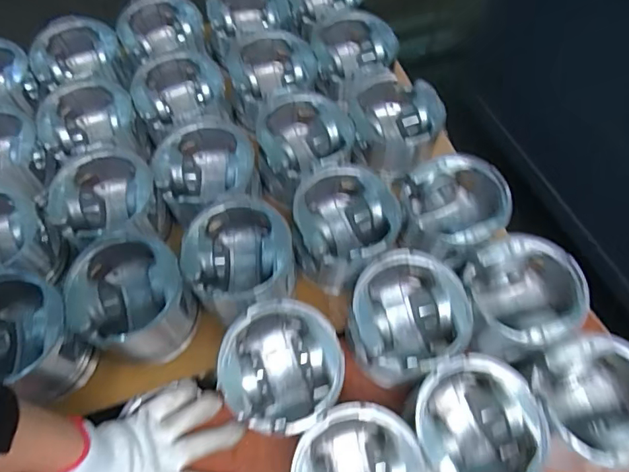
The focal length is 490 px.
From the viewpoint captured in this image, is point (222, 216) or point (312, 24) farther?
point (312, 24)

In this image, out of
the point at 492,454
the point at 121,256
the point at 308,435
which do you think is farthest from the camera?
the point at 121,256

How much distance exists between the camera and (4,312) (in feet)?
1.644

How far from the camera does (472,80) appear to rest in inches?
42.81

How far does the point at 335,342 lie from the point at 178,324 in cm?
16.6

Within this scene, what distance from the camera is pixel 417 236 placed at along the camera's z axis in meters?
0.528

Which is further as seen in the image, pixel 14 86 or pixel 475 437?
pixel 14 86

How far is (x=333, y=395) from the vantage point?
0.438m

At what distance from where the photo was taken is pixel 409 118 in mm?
612

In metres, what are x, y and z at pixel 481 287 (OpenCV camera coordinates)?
(0.179, 0.056, 0.529)

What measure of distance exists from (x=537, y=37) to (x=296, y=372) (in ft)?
2.581

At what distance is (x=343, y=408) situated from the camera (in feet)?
1.363

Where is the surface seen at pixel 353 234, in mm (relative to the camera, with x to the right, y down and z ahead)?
(44, -2, 554)

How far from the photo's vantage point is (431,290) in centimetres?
49.0

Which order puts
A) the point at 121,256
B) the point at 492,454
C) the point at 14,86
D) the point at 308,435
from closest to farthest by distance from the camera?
the point at 308,435 → the point at 492,454 → the point at 121,256 → the point at 14,86

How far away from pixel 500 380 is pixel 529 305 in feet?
0.340

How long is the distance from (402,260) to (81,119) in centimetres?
44.4

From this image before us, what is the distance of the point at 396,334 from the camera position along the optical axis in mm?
516

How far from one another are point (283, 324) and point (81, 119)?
0.380 m

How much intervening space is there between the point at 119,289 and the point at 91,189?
12.4 cm

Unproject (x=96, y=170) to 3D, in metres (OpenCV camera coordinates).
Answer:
(-0.247, -0.074, 0.558)

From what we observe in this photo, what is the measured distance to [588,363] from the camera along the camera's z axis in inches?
17.96

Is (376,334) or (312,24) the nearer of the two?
(376,334)
